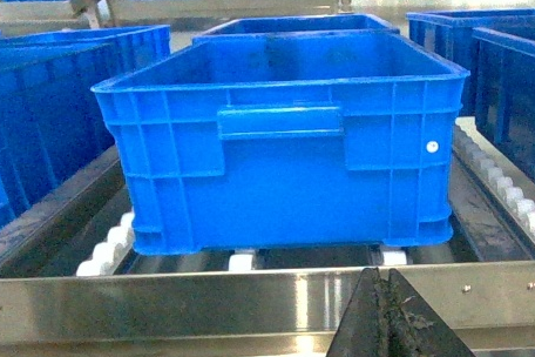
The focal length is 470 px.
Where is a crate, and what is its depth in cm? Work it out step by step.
Position in the image: (309, 139)
Opposite edges: (118, 147), (450, 135)
Apparent size = √((450 − 118)² + (147 − 135)²) = 332 px
Actual size ≈ 28.9 cm
Depth = focal length × actual size / apparent size = 470 × 28.9 / 332 = 40.9 cm
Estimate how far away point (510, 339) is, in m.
0.44
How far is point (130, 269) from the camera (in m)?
0.50
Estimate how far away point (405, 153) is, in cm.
41.3
